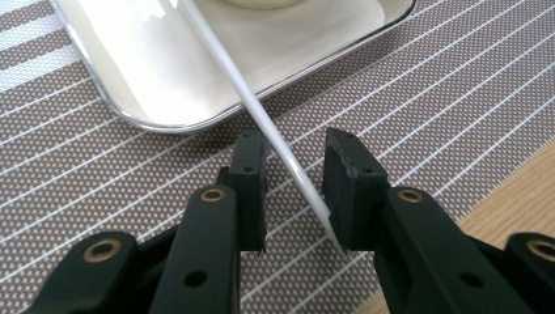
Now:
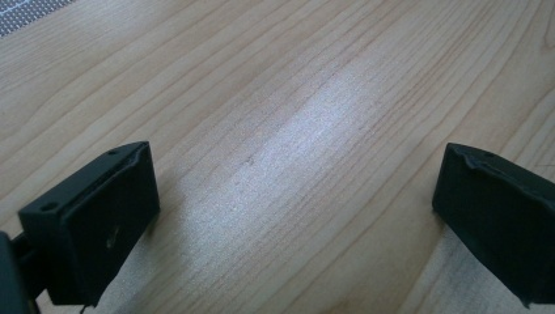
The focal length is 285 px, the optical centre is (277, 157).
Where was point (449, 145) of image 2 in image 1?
on the gripper
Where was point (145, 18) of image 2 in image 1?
out of view
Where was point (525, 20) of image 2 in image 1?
out of view
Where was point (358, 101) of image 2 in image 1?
out of view
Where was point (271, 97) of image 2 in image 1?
out of view
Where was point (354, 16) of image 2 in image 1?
out of view
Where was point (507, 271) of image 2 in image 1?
on the gripper
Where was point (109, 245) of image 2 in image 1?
on the gripper
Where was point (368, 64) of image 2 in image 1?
out of view
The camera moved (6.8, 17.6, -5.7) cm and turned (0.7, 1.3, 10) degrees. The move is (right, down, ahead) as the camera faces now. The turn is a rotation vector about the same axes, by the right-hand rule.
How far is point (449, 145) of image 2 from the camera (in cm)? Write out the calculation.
Match in image 1: it moves with the camera, so can't triangulate
Depth ~ 8.1 cm
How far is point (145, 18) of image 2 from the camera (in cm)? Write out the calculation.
Match in image 1: out of view, so can't triangulate
Depth ~ 12.8 cm
